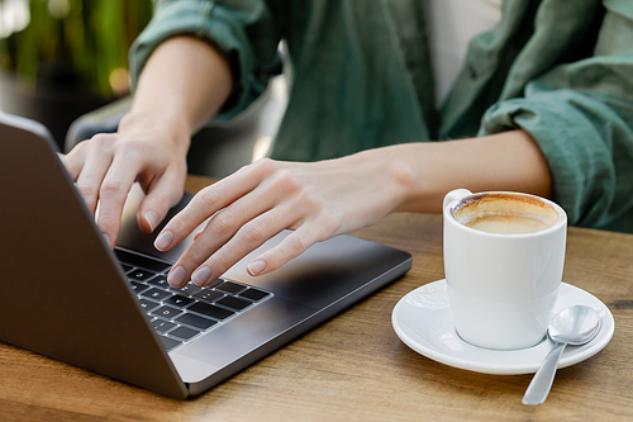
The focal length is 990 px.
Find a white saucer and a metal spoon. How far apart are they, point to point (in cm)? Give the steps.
White saucer: at (452, 351), depth ≈ 61.8 cm
Metal spoon: at (562, 336), depth ≈ 61.3 cm
Gap in the image plane ≈ 6.9 cm
Depth gap = 61.8 - 61.3 = 0.5 cm
Straight-line distance = √(gap in the image plane² + depth gap²) = √(6.9² + 0.5²) = 6.9 cm
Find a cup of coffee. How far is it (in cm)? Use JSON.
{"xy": [503, 265], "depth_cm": 59.1}
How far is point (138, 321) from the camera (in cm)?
54.8
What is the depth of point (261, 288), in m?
0.69
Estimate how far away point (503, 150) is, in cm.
84.1
